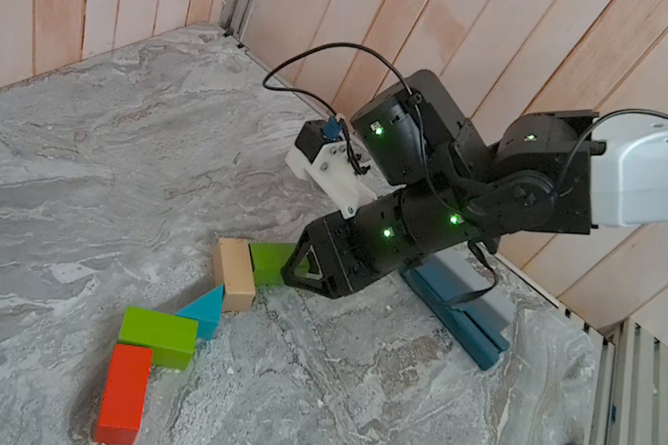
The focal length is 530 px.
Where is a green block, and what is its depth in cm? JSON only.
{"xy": [162, 332], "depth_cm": 42.4}
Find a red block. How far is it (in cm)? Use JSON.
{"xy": [119, 417], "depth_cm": 37.2}
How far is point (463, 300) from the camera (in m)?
0.59
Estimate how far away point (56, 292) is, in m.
0.44
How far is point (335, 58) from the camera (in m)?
0.81
